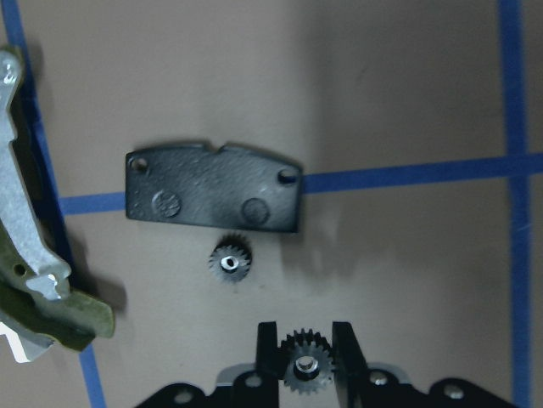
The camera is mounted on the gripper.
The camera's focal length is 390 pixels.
Operator: Between the spot at pixel <405, 350> and the spot at pixel <58, 263>, how far is it in cm? Answer in a sentence.
Robot: It's about 17.8 cm.
Operator: Tell me if the spot at pixel <405, 350> is beyond 10 cm from the camera.
Robot: yes
Operator: What's the spatial distance between the spot at pixel <6, 127> and the spot at pixel <527, 77> in cm? Tell me briefly.
Robot: Around 23.1 cm.
Operator: How far from the spot at pixel <257, 244> is the spot at pixel <531, 146> in cm? Tell me briefly.
Robot: Close to 13.3 cm.
Operator: Where along the depth axis is the spot at pixel <527, 77>, counting from the camera in cm? Tell me briefly.
Robot: Maybe 16.8 cm.
Operator: What distance is the spot at pixel <389, 36> from the camera at in cm? Answer in a sentence.
Robot: I'd estimate 16.9 cm.
Operator: Estimate how far from the lens the spot at pixel <6, 127> is. Use cm. Tell me briefly.
Robot: Maybe 17.7 cm.
